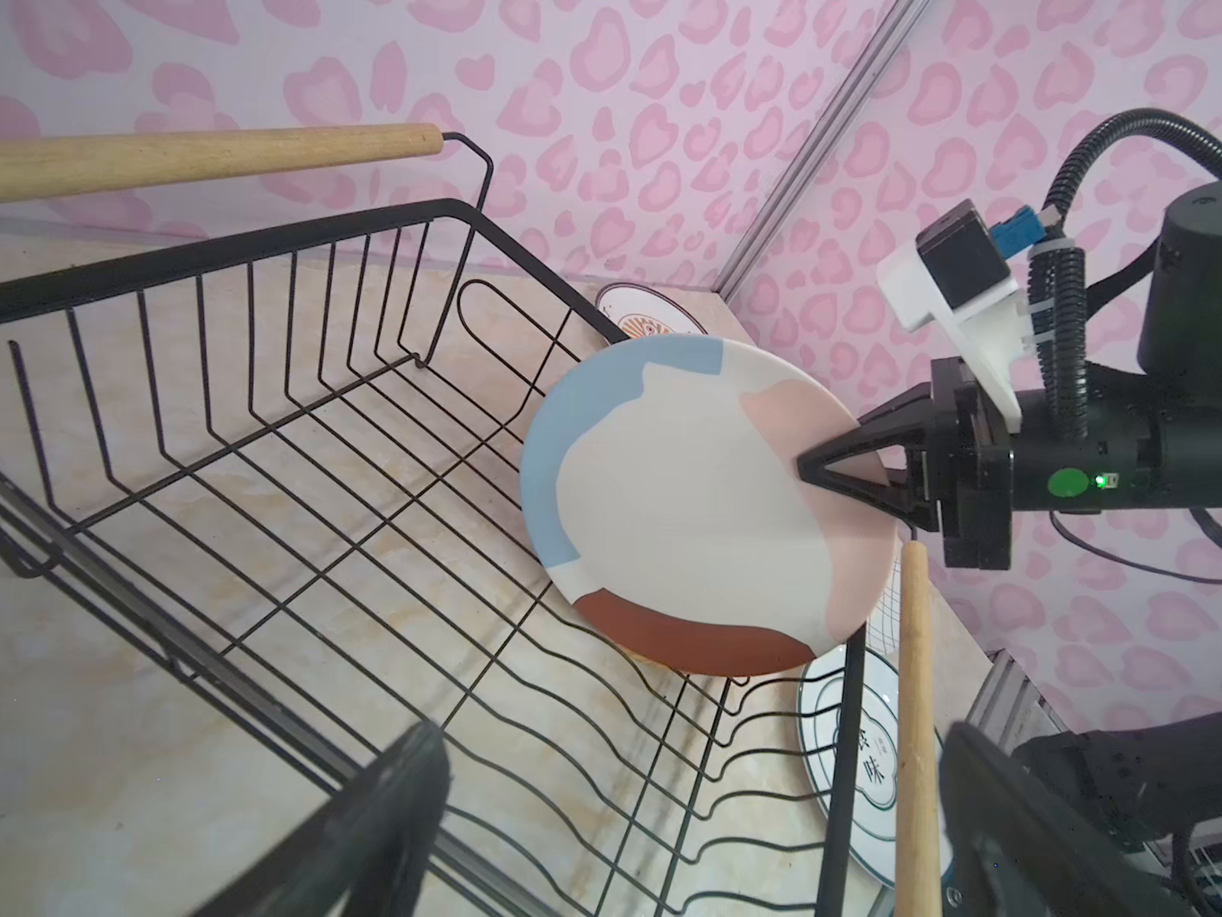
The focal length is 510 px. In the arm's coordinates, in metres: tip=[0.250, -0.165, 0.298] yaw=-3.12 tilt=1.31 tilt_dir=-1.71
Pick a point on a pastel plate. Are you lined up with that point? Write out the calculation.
Pastel plate: at (719, 565)
Where the gripper would land if it went straight down: below the picture
Error right in the picture: about 0.117 m
Error up in the picture: about 0.169 m
Picture right, in the arm's axes = (cos(yaw), sin(yaw)) = (cos(-3.12), sin(-3.12)) = (-1.000, -0.022)
Picture up, in the arm's axes = (-sin(yaw), cos(yaw)) = (0.022, -1.000)
Move = error right * picture right + error up * picture up = 0.117 * (-1.000, -0.022) + 0.169 * (0.022, -1.000) = (-0.113, -0.172) m
Goal = tip + move = (0.250, -0.165) + (-0.113, -0.172) = (0.137, -0.337) m
Length of the move = sqrt((-0.113)^2 + (-0.172)^2) = 0.206 m
Lined up (within 0.02 m)? 0.206 >= 0.02, so no
